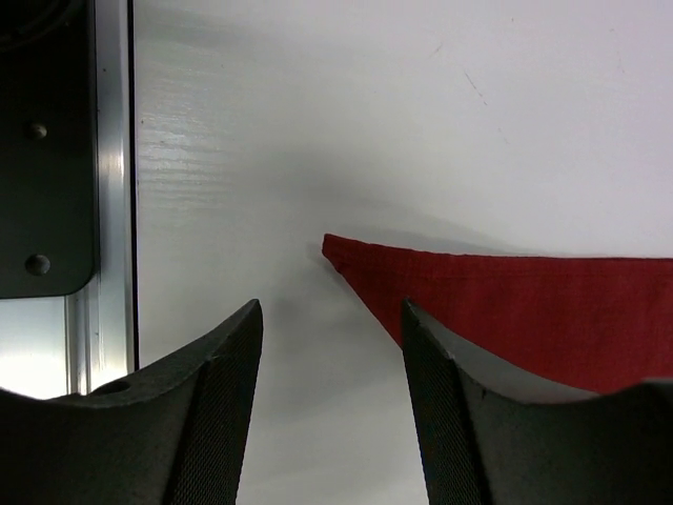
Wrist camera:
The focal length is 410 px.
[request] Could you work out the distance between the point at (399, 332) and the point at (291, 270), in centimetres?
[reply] 5.8
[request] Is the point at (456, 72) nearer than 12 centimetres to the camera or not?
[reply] no
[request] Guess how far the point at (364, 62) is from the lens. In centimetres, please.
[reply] 18.2
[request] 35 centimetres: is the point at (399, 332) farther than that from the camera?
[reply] no
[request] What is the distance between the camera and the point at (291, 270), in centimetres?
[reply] 16.8
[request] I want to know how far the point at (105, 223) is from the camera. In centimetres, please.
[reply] 13.9
